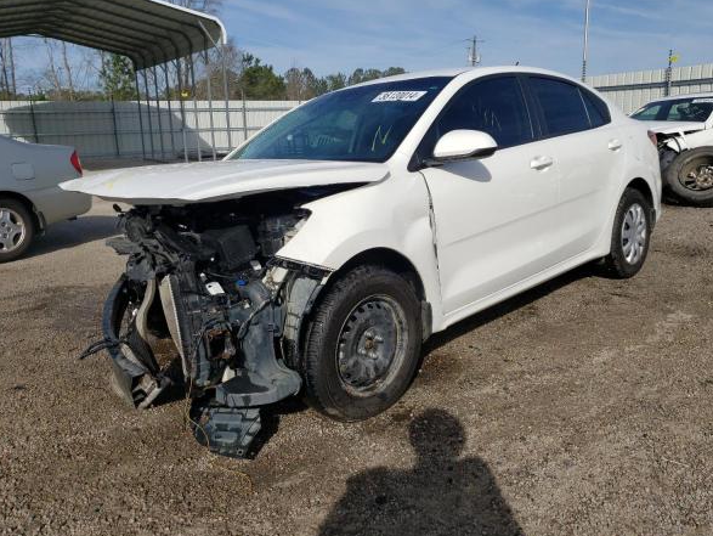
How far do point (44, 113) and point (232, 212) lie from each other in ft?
79.4

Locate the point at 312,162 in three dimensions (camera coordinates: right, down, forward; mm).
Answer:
(-234, -567, 3260)

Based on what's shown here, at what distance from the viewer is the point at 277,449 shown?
9.63 ft

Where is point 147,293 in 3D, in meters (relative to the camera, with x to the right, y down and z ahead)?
(-1.01, 0.12, 2.94)

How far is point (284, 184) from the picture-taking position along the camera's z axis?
2691mm

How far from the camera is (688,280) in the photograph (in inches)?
211

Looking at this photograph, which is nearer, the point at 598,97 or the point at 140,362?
the point at 140,362

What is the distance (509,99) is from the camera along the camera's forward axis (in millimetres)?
4004

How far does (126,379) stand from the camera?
115 inches

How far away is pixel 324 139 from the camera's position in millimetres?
3745

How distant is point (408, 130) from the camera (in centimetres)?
336

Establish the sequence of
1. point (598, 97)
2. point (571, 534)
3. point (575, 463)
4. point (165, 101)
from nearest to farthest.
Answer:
point (571, 534) < point (575, 463) < point (598, 97) < point (165, 101)

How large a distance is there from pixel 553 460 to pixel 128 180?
2.38 metres

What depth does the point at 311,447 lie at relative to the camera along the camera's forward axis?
2.93 m

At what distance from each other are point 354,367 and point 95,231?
7047 millimetres

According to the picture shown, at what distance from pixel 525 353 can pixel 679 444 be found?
1.22m

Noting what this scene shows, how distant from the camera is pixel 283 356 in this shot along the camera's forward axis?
2.90 metres

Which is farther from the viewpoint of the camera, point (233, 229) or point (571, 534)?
point (233, 229)

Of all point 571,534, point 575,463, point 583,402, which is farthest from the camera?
point 583,402

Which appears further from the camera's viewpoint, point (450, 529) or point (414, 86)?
point (414, 86)

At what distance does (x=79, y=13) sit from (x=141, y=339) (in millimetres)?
15533

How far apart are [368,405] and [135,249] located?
4.55ft

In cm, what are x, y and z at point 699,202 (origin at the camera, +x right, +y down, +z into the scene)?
(498, -95, 877)
